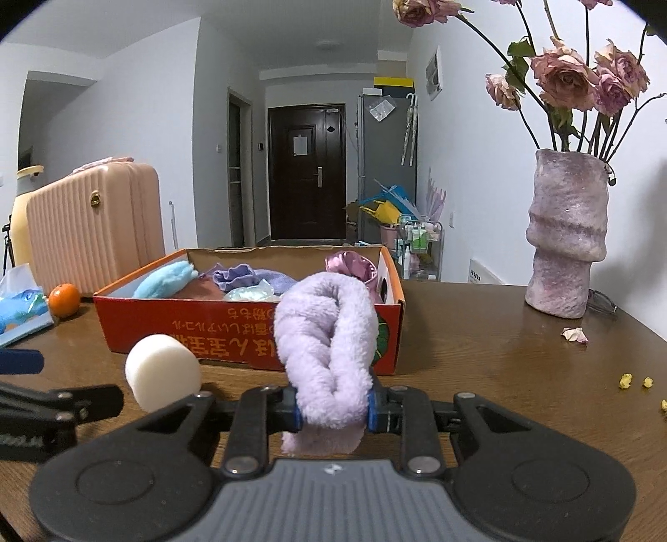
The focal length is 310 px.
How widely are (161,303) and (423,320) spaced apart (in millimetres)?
304

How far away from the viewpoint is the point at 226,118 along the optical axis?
2907 mm

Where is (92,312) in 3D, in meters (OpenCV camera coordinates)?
(-0.409, 0.020, 0.409)

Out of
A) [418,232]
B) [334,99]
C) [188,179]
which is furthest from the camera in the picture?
[334,99]

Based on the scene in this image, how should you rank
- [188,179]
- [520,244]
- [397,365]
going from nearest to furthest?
[397,365] → [520,244] → [188,179]

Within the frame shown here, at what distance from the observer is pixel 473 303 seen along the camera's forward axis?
1.442 ft

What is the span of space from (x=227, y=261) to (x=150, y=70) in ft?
10.26

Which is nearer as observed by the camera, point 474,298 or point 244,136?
point 474,298

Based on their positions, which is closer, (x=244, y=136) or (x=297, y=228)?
(x=244, y=136)

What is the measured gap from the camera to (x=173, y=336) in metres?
0.28

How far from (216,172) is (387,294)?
319.5 centimetres

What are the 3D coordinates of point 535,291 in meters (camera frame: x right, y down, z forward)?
(0.311, -0.015, 0.410)

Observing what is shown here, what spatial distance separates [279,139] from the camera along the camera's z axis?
4.30m

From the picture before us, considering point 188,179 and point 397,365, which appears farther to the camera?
point 188,179

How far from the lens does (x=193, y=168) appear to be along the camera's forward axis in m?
2.42

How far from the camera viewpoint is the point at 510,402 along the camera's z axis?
22.8 cm

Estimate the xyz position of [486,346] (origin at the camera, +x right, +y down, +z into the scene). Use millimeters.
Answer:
(172, 51, 320)

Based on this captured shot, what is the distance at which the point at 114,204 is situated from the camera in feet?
1.27

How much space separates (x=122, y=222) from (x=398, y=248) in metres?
2.02

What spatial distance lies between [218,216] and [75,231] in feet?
9.57

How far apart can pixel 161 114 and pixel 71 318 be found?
279.0cm

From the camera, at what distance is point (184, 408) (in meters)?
0.08

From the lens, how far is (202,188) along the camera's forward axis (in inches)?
104.86
